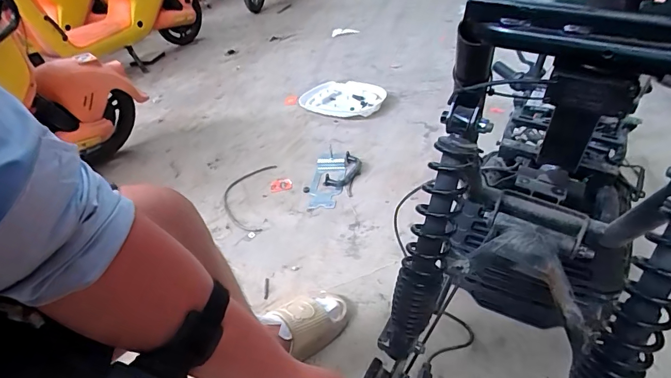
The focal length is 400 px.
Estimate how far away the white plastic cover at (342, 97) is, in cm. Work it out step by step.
Edge pixels: (298, 99), (385, 99)
True size ≈ 36.7 cm
Size in pixels = 385 − 298 = 87 px
Depth = focal length × true size ÷ size in pixels = 400 × 36.7 ÷ 87 = 168.7 cm
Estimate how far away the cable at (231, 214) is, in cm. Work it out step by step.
Edge pixels: (271, 165), (255, 233)
True size ≈ 21.7 cm
Size in pixels = √((271 − 255)² + (233 − 165)²) = 70 px
Depth = focal length × true size ÷ size in pixels = 400 × 21.7 ÷ 70 = 124.0 cm
